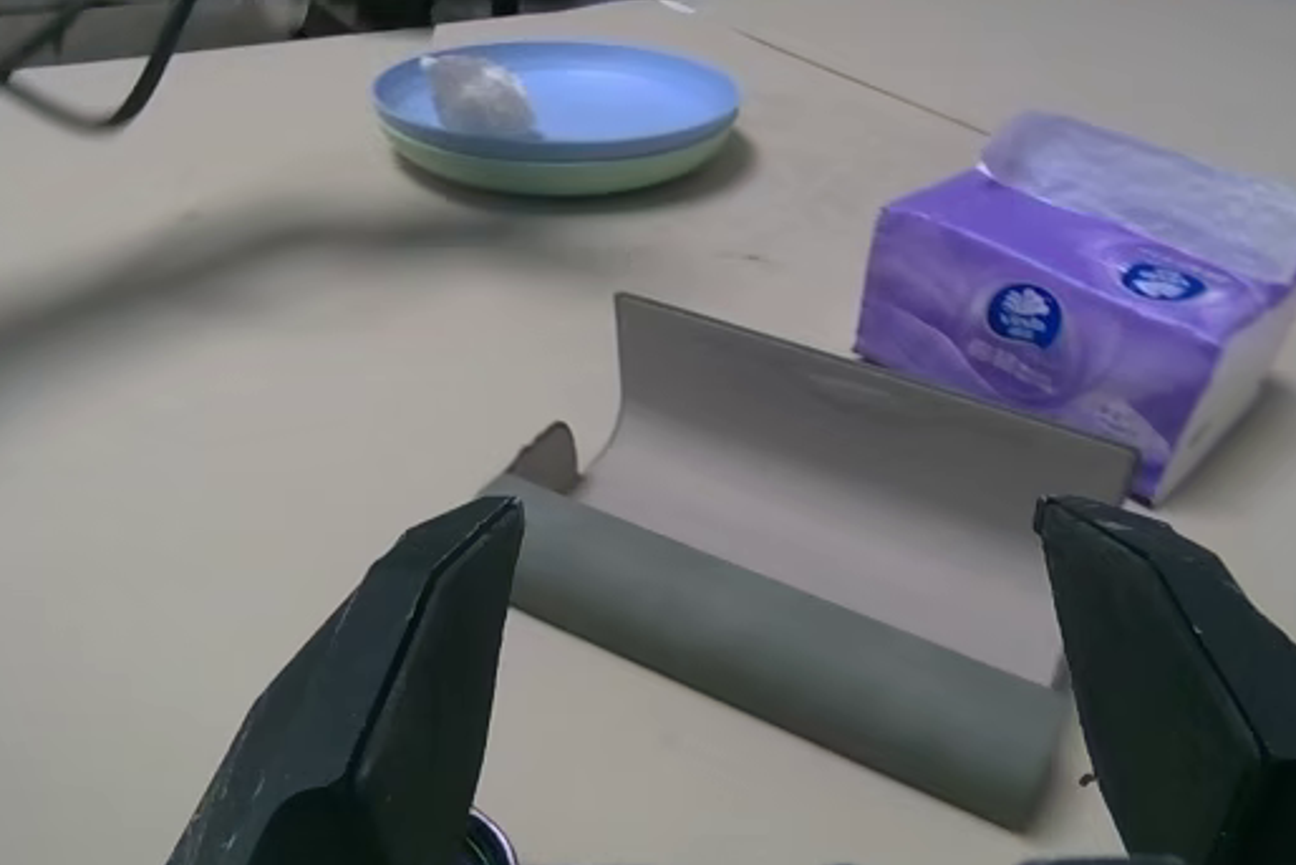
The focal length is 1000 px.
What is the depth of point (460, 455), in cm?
31.2
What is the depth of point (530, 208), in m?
0.472
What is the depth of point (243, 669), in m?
0.237
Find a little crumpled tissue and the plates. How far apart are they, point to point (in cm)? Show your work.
Little crumpled tissue: pixel (487, 89), depth ≈ 46.8 cm
Plates: pixel (558, 109), depth ≈ 55.9 cm
Difference across the image ≈ 3.1 cm
Depth difference = 55.9 - 46.8 = 9.1 cm
Straight-line distance = sqrt(difference across the image^2 + depth difference^2) = sqrt(3.1^2 + 9.1^2) = 9.6 cm
